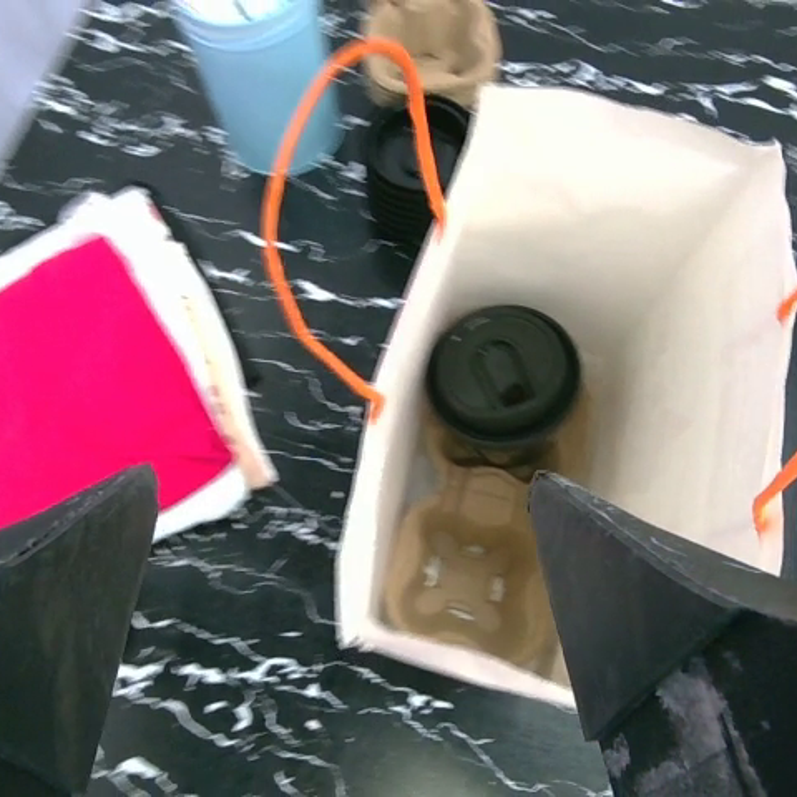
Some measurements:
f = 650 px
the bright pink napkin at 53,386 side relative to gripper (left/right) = Left
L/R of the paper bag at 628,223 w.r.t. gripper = Right
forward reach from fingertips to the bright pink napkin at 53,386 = 22.9 centimeters
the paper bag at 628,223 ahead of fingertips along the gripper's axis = 17.0 centimeters
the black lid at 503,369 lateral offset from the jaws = Right by 8.6 centimeters
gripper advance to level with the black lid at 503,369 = 16.9 centimeters
